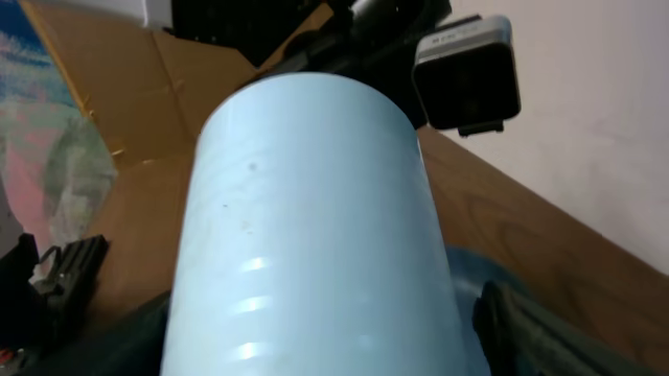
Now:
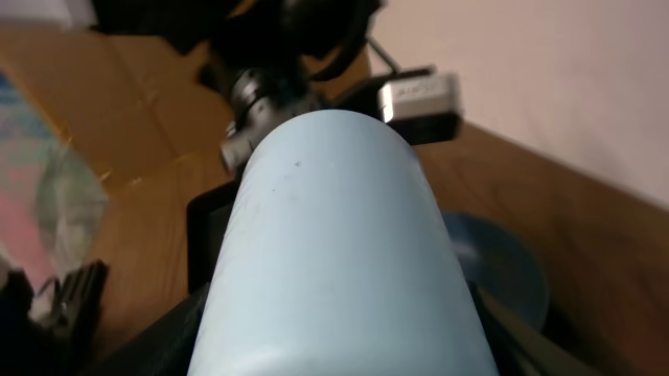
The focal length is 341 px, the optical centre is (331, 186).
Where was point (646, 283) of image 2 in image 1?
[643, 352]
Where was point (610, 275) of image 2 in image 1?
[608, 337]
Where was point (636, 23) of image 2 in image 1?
[667, 98]
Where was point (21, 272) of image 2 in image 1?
[31, 237]
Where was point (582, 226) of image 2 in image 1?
[585, 283]
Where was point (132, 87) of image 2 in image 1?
[161, 71]
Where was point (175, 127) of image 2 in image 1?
[195, 117]
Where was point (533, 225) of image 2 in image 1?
[537, 274]
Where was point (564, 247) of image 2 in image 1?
[565, 301]
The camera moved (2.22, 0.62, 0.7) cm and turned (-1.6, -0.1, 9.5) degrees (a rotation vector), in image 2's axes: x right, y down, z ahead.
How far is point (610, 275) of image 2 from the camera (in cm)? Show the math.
Same point in image 1: (608, 337)
Lens distortion: small
Without the rotation = (608, 337) rotated by (1.6, 0.1, -9.5) degrees = (626, 279)
Shift in x = 626 - 610 = 16 px
Pixels from centre = 626 - 331 = 295 px
Depth = (focal length × move right - pixels from centre × move ahead) / shift = (341 × 2.22 - 295 × 0.7) / 16 = (757.02 - 206.5) / 16 = 550.52 / 16 = 34.4 cm
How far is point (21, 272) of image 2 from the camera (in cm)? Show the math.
Same point in image 1: (31, 237)
Lens distortion: small
Without the rotation = (31, 237) rotated by (1.6, 0.1, -9.5) degrees = (45, 276)
Shift in x = 45 - 21 = 24 px
Pixels from centre = 45 - 331 = -286 px
Depth = (focal length × move right - pixels from centre × move ahead) / shift = (341 × 2.22 - (-286) × 0.7) / 24 = (757.02 - (-200.2)) / 24 = 957.22 / 24 = 39.9 cm
